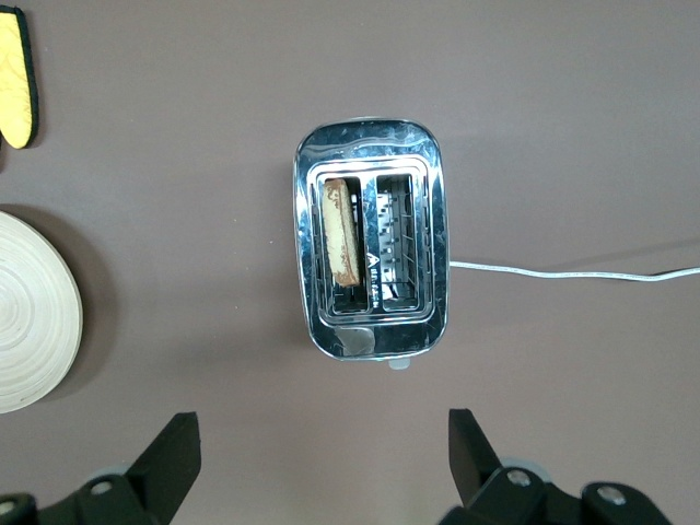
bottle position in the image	Not in this picture.
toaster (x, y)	column 370, row 328
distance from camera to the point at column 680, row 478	654 mm.
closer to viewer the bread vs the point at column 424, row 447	The bread.
